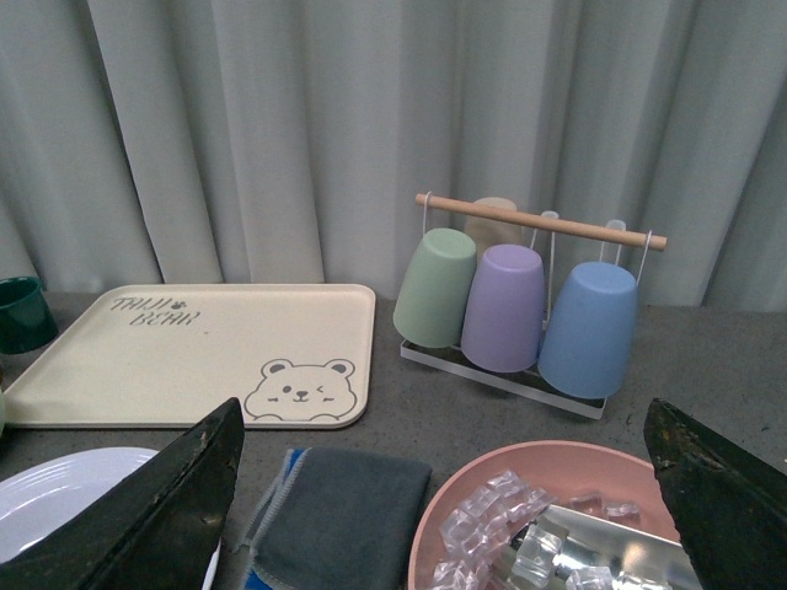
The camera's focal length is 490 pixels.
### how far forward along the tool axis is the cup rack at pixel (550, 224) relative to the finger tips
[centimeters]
~39.7 centimeters

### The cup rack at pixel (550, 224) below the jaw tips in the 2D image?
No

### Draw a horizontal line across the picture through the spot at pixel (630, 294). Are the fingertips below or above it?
Below

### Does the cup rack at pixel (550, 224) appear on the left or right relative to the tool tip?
Right

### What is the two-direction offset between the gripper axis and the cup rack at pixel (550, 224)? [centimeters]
15.0 centimeters to the right, then 11.3 centimeters down

